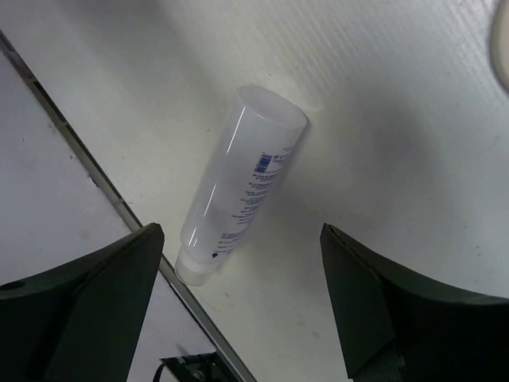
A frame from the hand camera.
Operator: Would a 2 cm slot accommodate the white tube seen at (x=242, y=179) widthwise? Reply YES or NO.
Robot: NO
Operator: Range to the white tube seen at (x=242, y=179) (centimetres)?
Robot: 19.0
